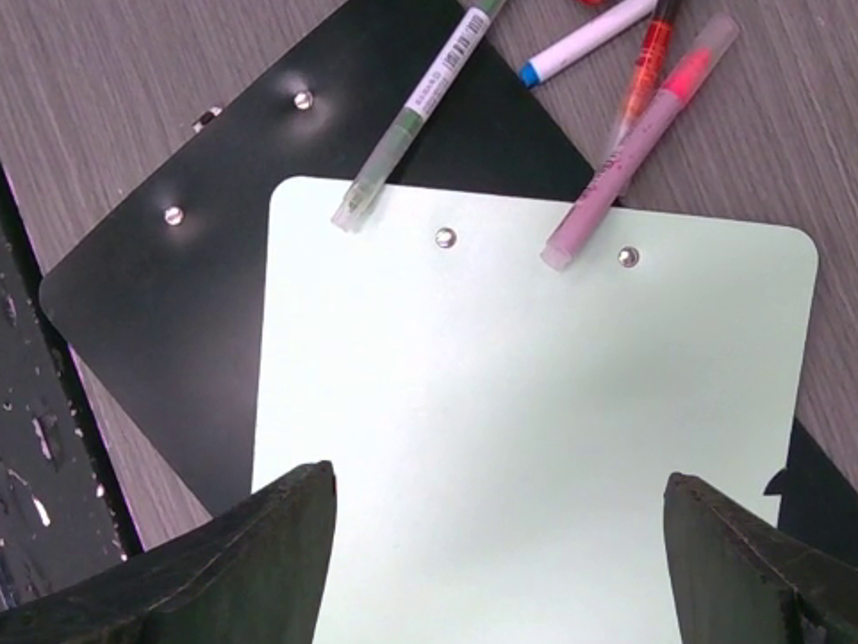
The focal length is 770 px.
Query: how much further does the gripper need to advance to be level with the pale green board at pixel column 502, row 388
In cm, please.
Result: The pale green board at pixel column 502, row 388: 12.2 centimetres.
